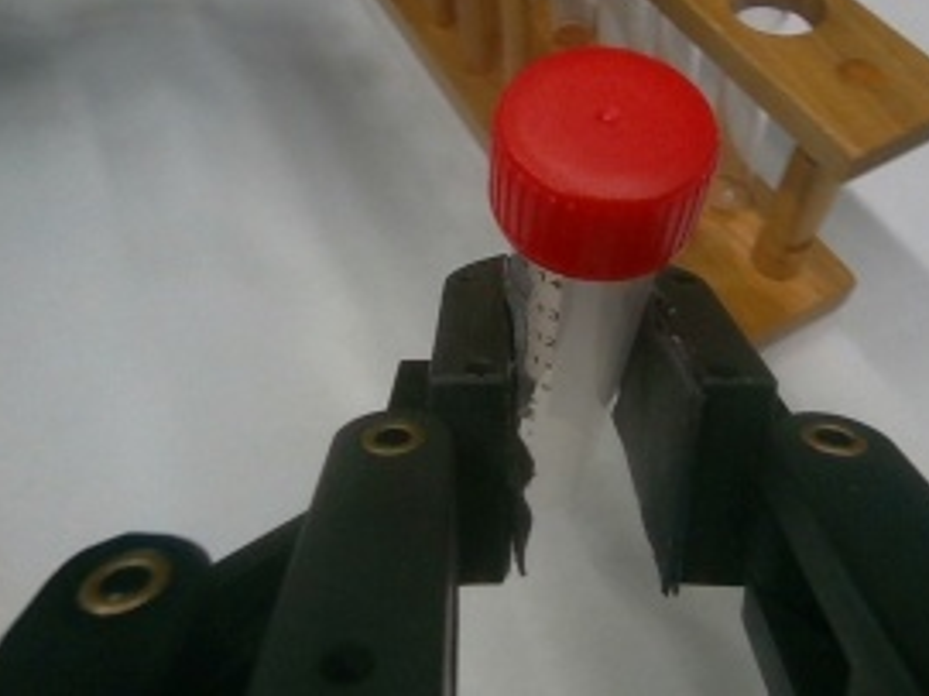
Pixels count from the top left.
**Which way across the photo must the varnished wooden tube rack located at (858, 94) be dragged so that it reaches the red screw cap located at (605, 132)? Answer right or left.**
left

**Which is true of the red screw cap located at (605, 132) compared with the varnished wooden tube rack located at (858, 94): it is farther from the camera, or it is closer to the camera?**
closer

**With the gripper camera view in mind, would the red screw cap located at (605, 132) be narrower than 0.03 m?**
yep

